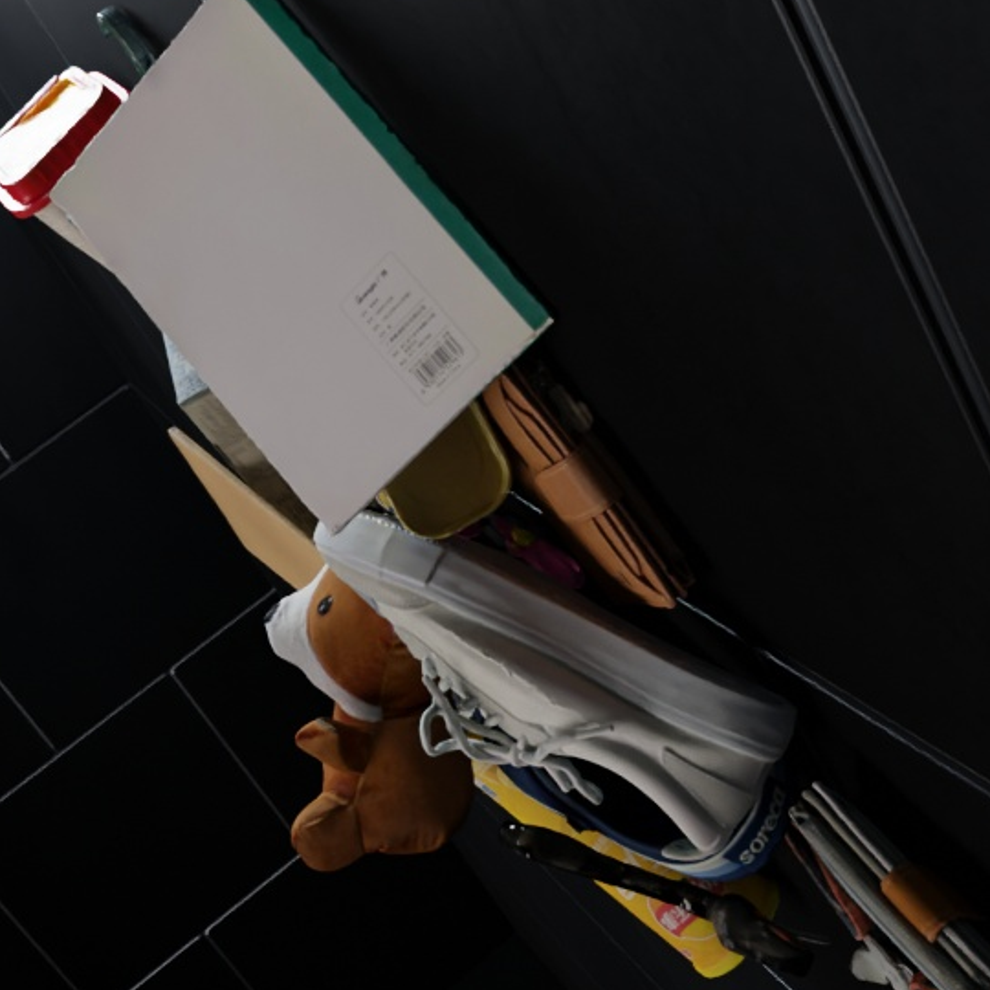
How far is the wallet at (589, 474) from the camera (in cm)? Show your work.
Edge pixels: (505, 372), (663, 609)
Physical span across the view: about 13.0 cm
Apparent span = sqrt((663 - 505)^2 + (609 - 372)^2) = 285 px
Focal length: about 1680 px
Depth = focal length * physical span / apparent span = 1680 * 13.0 / 285 = 76.6 cm
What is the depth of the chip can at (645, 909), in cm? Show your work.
Edge pixels: (474, 783), (778, 908)
Physical span across the view: about 19.7 cm
Apparent span = sqrt((778 - 474)^2 + (908 - 783)^2) = 329 px
Depth = focal length * physical span / apparent span = 1680 * 19.7 / 329 = 100.6 cm
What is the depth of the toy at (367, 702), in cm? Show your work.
Edge pixels: (322, 568), (356, 861)
Physical span across the view: about 16.2 cm
Apparent span = sqrt((356 - 322)^2 + (861 - 568)^2) = 295 px
Depth = focal length * physical span / apparent span = 1680 * 16.2 / 295 = 92.3 cm
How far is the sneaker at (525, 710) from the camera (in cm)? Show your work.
Edge pixels: (316, 544), (779, 774)
Physical span across the view: about 24.0 cm
Apparent span = sqrt((779 - 316)^2 + (774 - 544)^2) = 517 px
Depth = focal length * physical span / apparent span = 1680 * 24.0 / 517 = 78.0 cm
